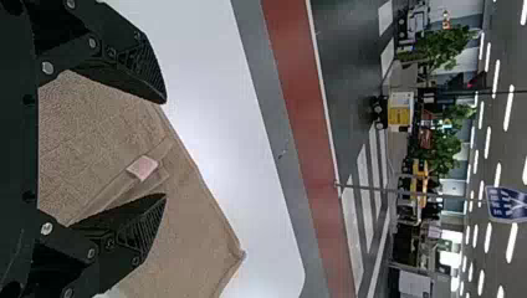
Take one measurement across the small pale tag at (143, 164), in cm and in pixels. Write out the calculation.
True span ~ 2.7 cm
Edge pixels: (134, 174), (151, 157)
Apparent span = sqrt((151 - 134)**2 + (174 - 157)**2) = 24 px
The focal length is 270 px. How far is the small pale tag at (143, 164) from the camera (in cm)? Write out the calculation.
Depth = focal length * true span / apparent span = 270 * 2.7 / 24 = 30.4 cm
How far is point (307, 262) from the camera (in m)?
2.88
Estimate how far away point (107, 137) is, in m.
0.28
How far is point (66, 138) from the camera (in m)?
0.25
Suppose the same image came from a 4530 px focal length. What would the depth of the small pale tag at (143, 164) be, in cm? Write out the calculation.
Depth = focal length * true span / apparent span = 4530 * 2.7 / 24 = 509.6 cm
